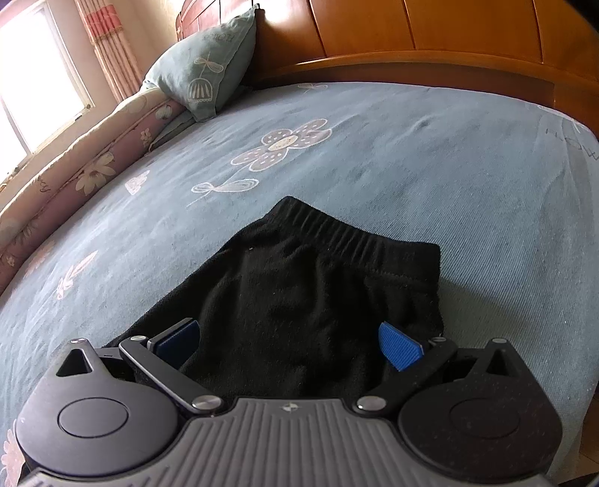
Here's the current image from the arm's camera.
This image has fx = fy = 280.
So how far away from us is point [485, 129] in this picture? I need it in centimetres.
24.4
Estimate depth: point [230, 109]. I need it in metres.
0.731
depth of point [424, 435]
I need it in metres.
0.043
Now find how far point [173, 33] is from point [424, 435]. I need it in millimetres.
2176
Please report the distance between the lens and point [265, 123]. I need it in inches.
19.5
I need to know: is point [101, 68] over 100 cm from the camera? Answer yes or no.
yes
